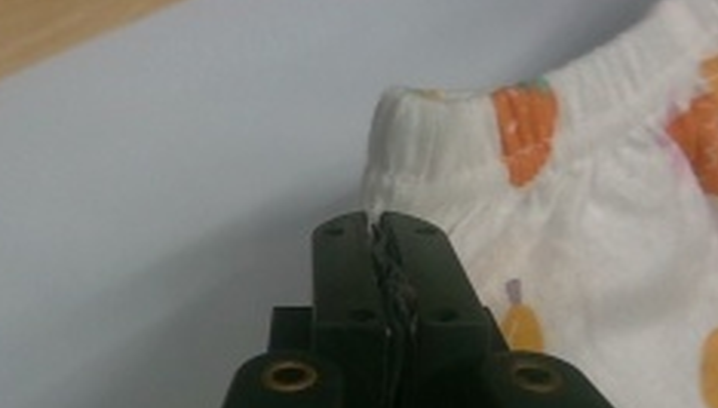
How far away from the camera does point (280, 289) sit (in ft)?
0.538

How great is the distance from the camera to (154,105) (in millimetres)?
191

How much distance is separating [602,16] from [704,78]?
0.332 ft

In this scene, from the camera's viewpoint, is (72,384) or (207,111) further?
(207,111)

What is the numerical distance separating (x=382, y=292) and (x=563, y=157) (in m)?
0.056

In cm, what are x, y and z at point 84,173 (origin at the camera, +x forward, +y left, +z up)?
(17.5, 7.4, 0.8)

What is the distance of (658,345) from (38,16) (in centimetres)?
22.2

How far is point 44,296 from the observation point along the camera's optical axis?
15.3 cm

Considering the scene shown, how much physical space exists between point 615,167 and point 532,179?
0.023m

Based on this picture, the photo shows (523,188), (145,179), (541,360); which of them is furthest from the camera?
(145,179)

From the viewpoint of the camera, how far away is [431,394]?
0.079m

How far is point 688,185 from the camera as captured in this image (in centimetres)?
14.7

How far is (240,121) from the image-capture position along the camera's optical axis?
19.3cm

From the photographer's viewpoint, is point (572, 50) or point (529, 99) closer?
point (529, 99)

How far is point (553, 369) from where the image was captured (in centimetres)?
7.4

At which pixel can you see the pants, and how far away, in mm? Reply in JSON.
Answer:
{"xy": [655, 234], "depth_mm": 140}

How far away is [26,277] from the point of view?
0.155 metres

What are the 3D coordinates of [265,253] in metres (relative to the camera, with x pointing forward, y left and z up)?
(0.169, 0.024, -0.013)
